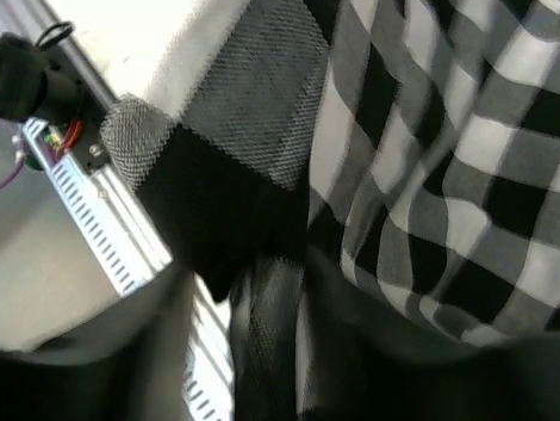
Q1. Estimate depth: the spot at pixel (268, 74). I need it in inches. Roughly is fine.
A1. 4 in.

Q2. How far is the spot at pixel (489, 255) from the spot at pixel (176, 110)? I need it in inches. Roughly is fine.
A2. 14 in.

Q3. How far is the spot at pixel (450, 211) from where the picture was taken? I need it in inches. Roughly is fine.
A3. 15 in.

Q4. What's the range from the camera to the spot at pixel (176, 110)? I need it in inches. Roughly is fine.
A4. 4 in.

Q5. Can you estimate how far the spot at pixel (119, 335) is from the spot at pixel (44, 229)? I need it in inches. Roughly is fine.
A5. 23 in.

